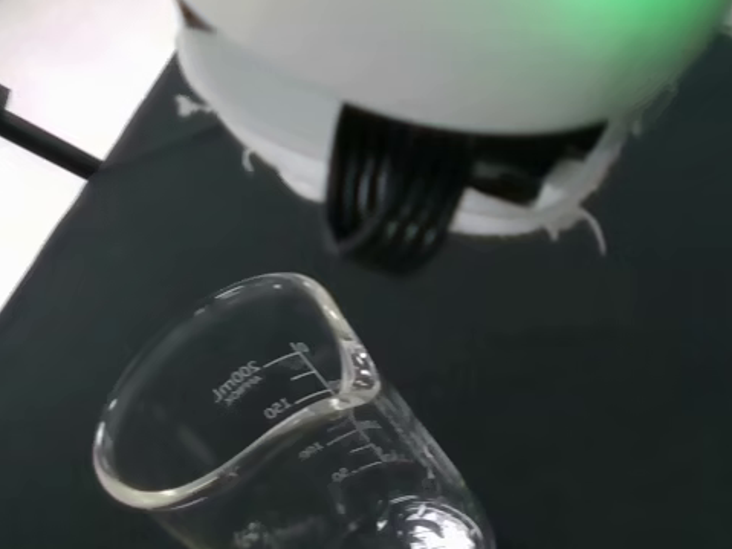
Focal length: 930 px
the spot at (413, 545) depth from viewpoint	23.3 cm
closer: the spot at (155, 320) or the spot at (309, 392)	the spot at (309, 392)
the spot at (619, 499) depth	25.6 cm
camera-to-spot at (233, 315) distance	24.4 cm
